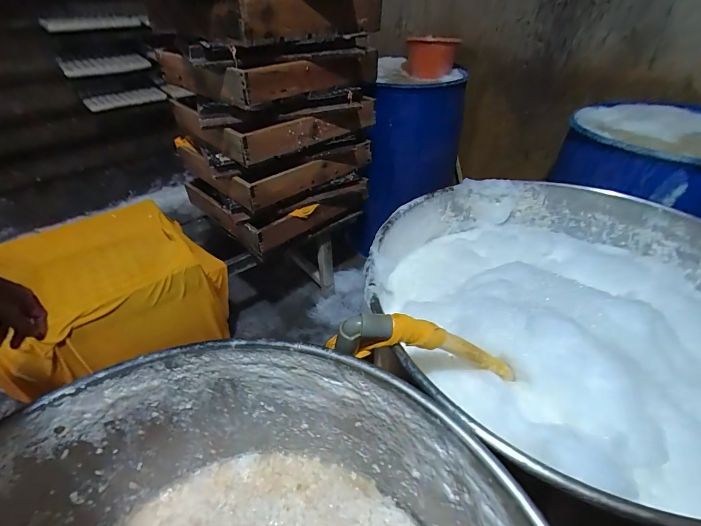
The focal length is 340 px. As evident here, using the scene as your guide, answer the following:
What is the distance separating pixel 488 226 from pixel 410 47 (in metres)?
0.977

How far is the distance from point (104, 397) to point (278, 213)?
2.600 ft

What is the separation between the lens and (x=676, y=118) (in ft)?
3.496

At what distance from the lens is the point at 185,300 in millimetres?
1115

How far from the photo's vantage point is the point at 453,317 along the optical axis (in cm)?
70.9

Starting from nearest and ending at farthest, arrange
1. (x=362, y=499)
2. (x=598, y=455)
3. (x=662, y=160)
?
(x=598, y=455) < (x=362, y=499) < (x=662, y=160)

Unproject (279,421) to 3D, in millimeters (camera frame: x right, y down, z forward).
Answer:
(-142, 317, 688)

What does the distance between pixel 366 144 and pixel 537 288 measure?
0.852 metres

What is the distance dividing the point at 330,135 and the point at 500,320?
838mm

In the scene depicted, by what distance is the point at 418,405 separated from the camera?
1.519ft

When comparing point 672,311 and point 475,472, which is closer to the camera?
point 475,472

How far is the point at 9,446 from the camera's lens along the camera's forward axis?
0.461 m

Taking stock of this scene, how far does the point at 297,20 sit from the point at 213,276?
859 mm

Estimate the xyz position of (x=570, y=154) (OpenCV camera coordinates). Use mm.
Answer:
(671, -332, 1049)

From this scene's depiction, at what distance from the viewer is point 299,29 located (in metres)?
0.960

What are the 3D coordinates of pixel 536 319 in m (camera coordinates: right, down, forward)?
(0.336, 0.103, 0.620)

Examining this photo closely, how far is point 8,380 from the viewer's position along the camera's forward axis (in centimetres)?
89.0

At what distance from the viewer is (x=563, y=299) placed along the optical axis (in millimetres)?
712

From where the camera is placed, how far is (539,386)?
0.589 m

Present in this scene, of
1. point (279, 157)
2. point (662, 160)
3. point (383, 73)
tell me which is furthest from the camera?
point (383, 73)

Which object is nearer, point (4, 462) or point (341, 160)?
point (4, 462)

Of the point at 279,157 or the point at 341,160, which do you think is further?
the point at 341,160

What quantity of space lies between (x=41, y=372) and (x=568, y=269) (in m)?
1.380
